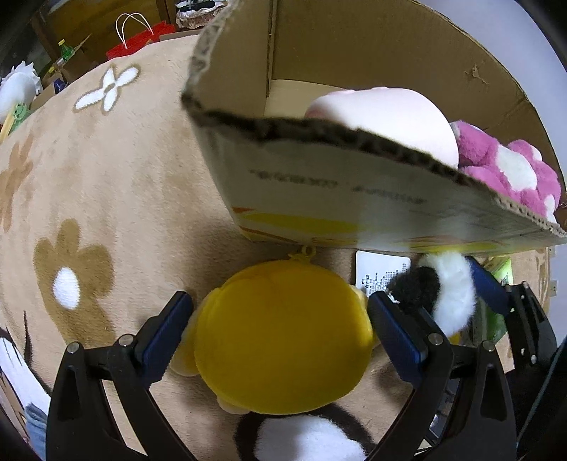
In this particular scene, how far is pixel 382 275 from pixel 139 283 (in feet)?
0.527

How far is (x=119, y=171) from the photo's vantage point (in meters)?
0.131

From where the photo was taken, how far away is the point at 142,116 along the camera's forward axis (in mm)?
140

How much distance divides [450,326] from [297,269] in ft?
0.340

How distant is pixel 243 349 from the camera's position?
7.9 centimetres

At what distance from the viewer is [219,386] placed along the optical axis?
0.241 ft

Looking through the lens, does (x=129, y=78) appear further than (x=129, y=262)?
Yes

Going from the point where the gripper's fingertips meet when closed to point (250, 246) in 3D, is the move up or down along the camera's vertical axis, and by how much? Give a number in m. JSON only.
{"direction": "up", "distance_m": 0.026}

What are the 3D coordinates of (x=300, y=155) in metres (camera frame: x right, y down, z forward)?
(0.003, -0.010, 0.029)

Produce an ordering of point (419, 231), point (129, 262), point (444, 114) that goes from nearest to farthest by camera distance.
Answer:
point (419, 231) → point (129, 262) → point (444, 114)

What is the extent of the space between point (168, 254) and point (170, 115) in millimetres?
111

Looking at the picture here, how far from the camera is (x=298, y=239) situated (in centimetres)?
10.5

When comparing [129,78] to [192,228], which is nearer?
[192,228]

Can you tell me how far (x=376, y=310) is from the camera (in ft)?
0.314

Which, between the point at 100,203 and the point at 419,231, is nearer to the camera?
the point at 419,231

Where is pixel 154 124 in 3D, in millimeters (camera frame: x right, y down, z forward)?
(-102, -86, 139)

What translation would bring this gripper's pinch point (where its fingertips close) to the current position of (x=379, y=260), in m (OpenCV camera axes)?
(0.066, -0.015, 0.005)

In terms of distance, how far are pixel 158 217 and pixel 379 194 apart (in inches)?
5.21

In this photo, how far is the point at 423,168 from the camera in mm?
26

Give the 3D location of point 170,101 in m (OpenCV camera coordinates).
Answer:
(-0.093, -0.111, 0.144)

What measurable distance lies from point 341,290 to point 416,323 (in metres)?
0.038

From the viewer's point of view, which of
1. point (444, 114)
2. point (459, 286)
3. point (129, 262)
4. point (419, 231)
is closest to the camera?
point (419, 231)

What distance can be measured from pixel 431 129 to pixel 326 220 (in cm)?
5.5

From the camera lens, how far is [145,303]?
0.381 feet

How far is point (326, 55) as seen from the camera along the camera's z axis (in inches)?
4.84

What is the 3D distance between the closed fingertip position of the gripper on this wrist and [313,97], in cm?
14.7

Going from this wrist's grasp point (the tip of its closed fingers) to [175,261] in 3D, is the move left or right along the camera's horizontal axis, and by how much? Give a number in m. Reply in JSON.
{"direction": "left", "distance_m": 0.064}
